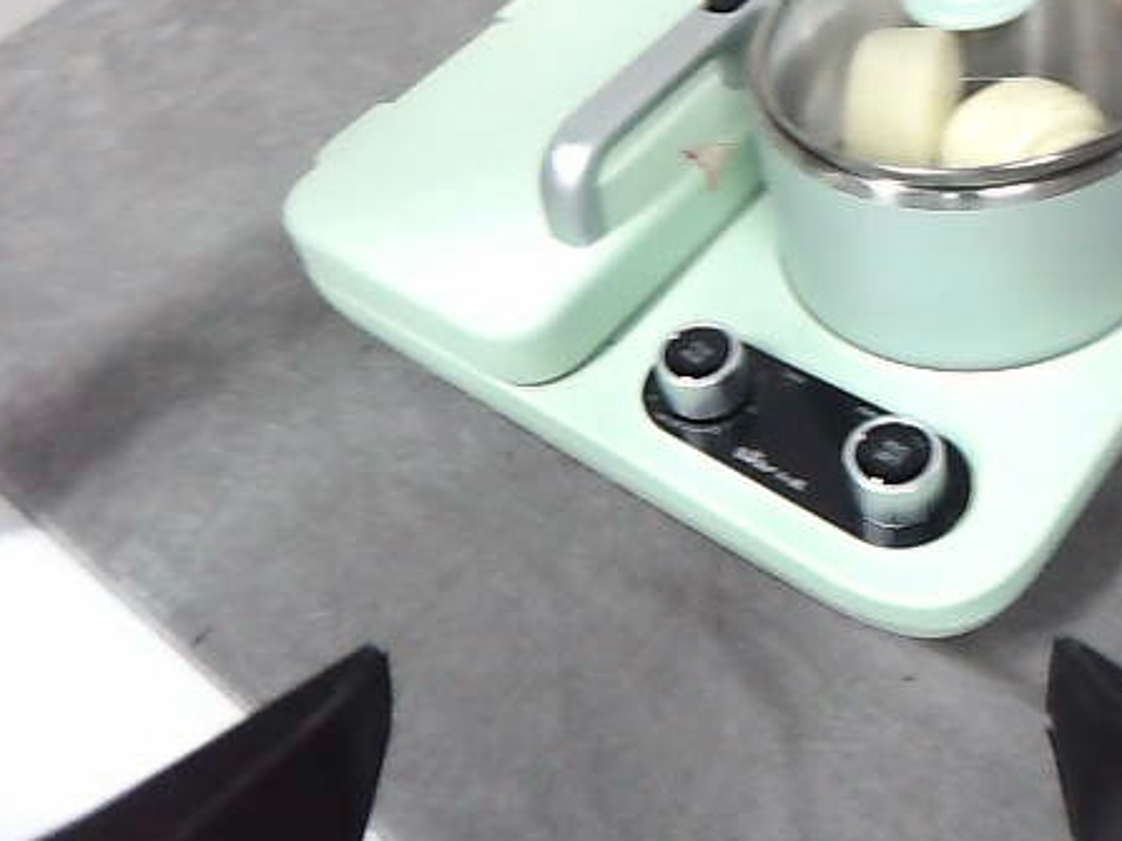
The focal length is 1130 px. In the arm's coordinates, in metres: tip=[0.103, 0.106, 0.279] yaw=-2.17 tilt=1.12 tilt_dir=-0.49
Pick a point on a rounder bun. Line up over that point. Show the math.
Rounder bun: pixel (1025, 124)
Going straight down, the gripper lands: below the image
Error right in the image ≈ 0.079 m
Error up in the image ≈ 0.277 m
Image right, in the arm's axes = (cos(yaw), sin(yaw)) = (cos(-2.17), sin(-2.17)) = (-0.564, -0.826)
Image up, in the arm's axes = (-sin(yaw), cos(yaw)) = (0.826, -0.564)
Move = error right * image right + error up * image up = 0.079 * (-0.564, -0.826) + 0.277 * (0.826, -0.564) = (0.184, -0.221) m
Target = tip + move = (0.103, 0.106) + (0.184, -0.221) = (0.287, -0.115) m
Distance to move = sqrt(0.184^2 + (-0.221)^2) = 0.288 m
Lined up before the move (within 0.02 m)? 0.288 >= 0.02, so no
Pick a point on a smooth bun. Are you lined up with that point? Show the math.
Smooth bun: pixel (902, 91)
Going straight down, the gripper lands: below the image
Error right in the image ≈ 0.040 m
Error up in the image ≈ 0.306 m
Image right, in the arm's axes = (cos(yaw), sin(yaw)) = (cos(-2.17), sin(-2.17)) = (-0.564, -0.826)
Image up, in the arm's axes = (-sin(yaw), cos(yaw)) = (0.826, -0.564)
Move = error right * image right + error up * image up = 0.040 * (-0.564, -0.826) + 0.306 * (0.826, -0.564) = (0.230, -0.206) m
Target = tip + move = (0.103, 0.106) + (0.230, -0.206) = (0.333, -0.100) m
Distance to move = sqrt(0.230^2 + (-0.206)^2) = 0.309 m
Lined up (within 0.02 m)? 0.309 >= 0.02, so no
